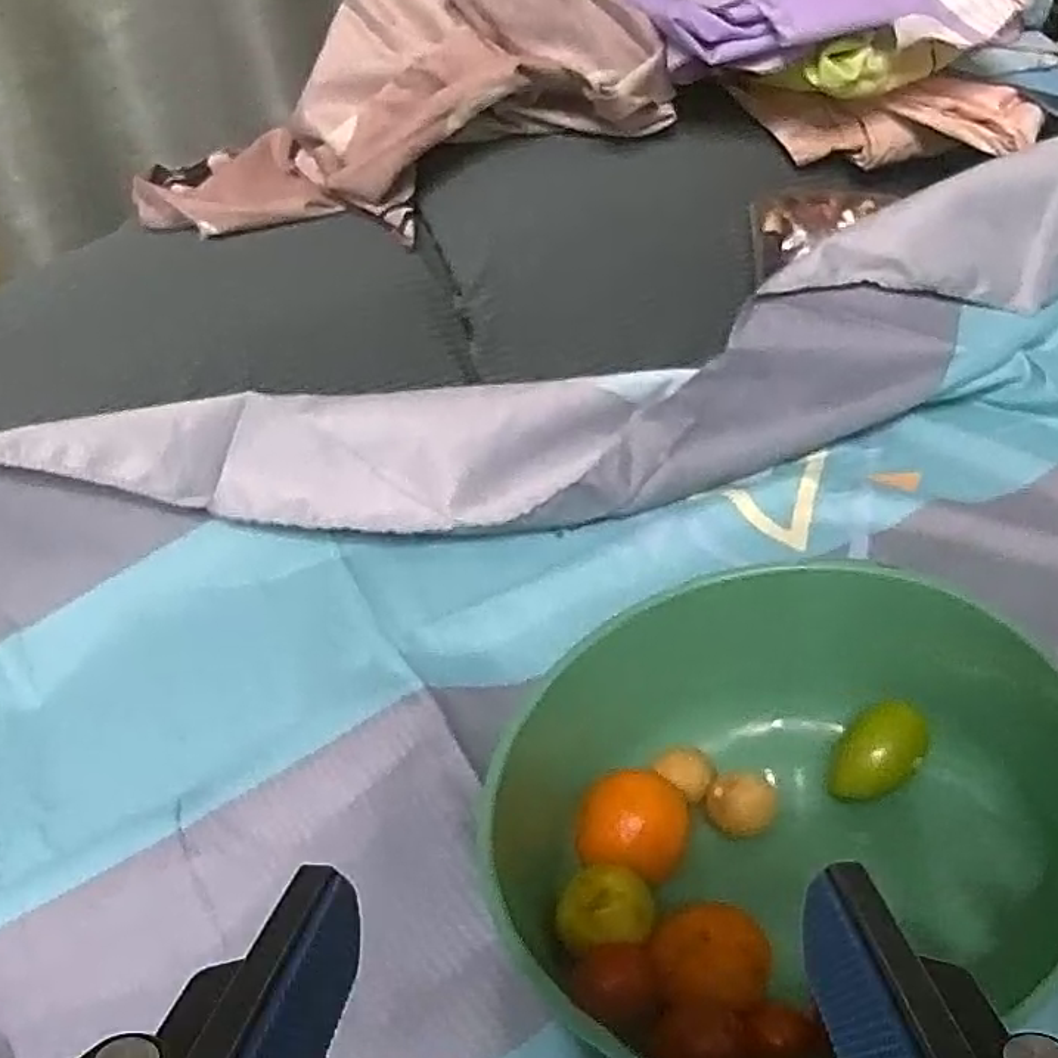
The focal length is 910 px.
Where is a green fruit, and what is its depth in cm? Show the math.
Location: (886, 741)
Endpoints: (833, 796), (918, 710)
Apparent span = √((918 - 833)² + (796 - 710)²) = 121 px
Physical span ≈ 4.7 cm
Depth = focal length · physical span / apparent span = 910 · 4.7 / 121 = 35.3 cm
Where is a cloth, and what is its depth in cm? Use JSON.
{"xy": [475, 36], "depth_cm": 48.5}
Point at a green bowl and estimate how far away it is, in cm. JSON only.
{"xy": [992, 855], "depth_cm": 31.3}
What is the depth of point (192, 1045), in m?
0.076
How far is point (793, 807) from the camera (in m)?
0.349
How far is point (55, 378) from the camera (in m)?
0.477
